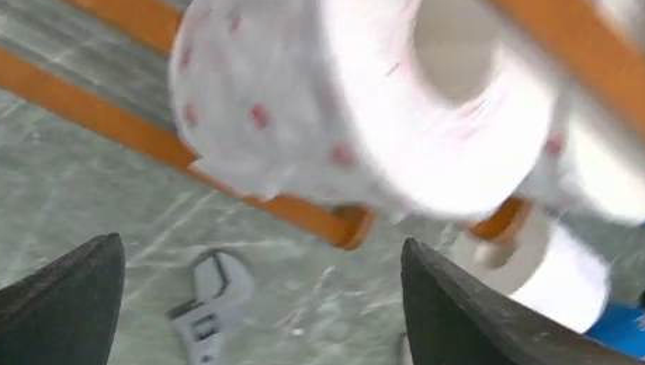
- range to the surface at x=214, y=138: 24.4 centimeters
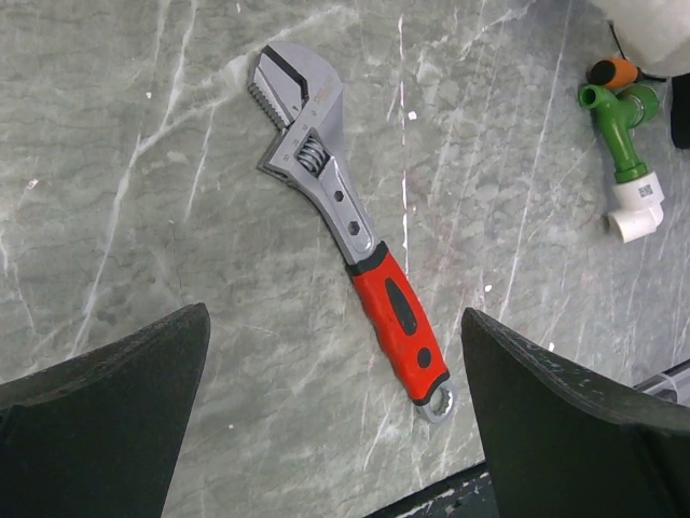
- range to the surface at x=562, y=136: 41.3 centimeters
